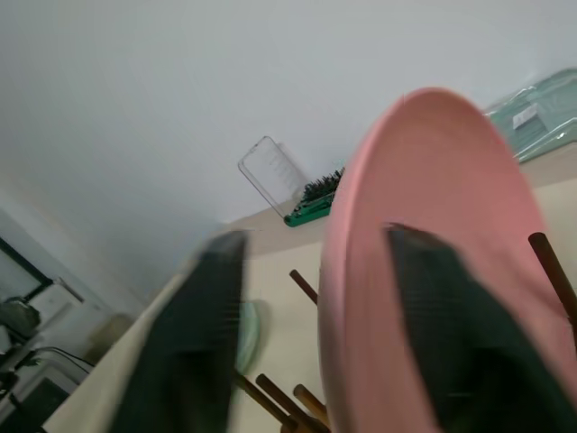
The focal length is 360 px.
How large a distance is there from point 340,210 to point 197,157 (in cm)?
79.9

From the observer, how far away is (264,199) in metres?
0.840

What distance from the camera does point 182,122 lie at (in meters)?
0.802

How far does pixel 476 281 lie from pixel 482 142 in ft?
0.435

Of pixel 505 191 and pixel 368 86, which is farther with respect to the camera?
pixel 368 86

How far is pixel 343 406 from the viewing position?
0.275ft

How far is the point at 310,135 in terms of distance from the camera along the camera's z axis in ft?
2.257

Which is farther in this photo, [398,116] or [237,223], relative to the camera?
[237,223]

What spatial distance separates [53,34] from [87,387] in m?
0.771

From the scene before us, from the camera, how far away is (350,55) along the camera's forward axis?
55.1 cm

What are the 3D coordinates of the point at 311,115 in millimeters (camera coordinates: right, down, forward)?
(49, -187, 657)

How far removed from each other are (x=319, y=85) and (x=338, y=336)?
0.583 meters

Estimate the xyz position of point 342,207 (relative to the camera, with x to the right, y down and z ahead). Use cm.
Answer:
(1.6, -0.3, 9.9)

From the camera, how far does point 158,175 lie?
37.94 inches

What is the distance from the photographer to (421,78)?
52.6 centimetres

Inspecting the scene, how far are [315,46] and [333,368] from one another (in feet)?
1.876

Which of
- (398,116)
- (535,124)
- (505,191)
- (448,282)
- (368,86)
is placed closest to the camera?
(448,282)

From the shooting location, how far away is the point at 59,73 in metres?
0.871

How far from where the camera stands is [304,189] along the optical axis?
29.18 inches

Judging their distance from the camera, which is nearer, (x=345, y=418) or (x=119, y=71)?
(x=345, y=418)

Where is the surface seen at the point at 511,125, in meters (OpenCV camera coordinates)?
(0.278, -0.111, 0.433)

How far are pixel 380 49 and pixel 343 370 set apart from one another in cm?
54.1

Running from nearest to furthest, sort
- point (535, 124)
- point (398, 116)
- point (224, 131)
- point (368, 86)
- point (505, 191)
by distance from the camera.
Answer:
point (398, 116) < point (505, 191) < point (535, 124) < point (368, 86) < point (224, 131)
